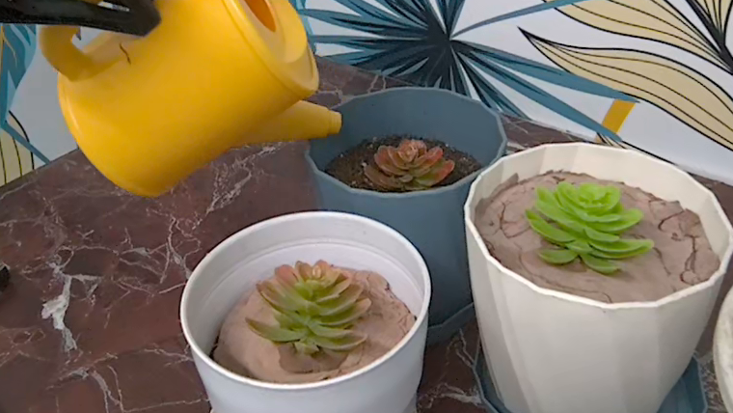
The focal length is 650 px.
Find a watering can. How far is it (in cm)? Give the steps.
Position in the image: (180, 84)
Opposite edges: (58, 96), (297, 13)
Span in the image = sqrt((297 - 58)^2 + (96 - 13)^2) = 253 px
Real span ≈ 14.2 cm
Distance from the camera = focal length * real span / span in the image = 650 * 14.2 / 253 = 36.5 cm
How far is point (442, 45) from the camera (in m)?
0.772
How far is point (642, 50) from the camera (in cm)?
61.4
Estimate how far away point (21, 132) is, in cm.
76.5
